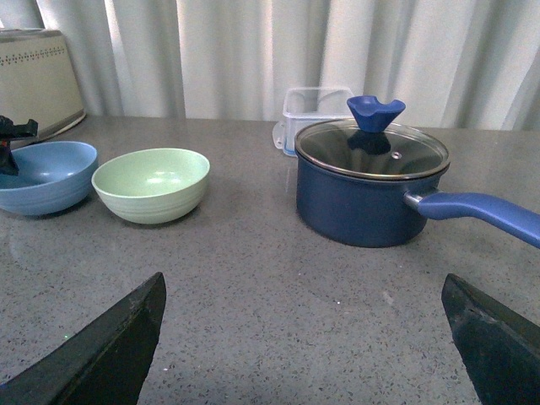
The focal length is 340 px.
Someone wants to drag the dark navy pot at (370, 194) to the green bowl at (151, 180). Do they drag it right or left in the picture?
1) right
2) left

2)

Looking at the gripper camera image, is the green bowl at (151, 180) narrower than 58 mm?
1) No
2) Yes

1)

